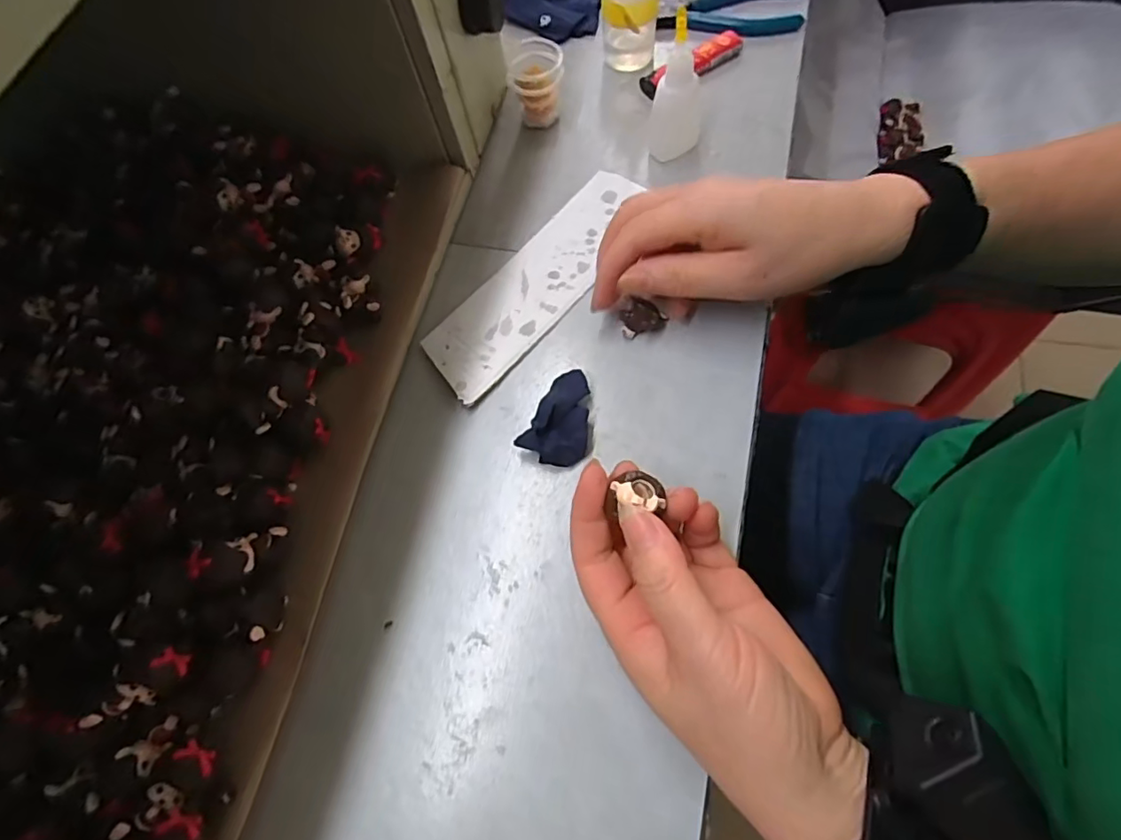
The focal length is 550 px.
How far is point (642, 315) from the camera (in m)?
0.308
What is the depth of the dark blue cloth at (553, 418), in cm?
30.0
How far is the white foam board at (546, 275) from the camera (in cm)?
34.4
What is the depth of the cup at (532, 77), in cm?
38.0
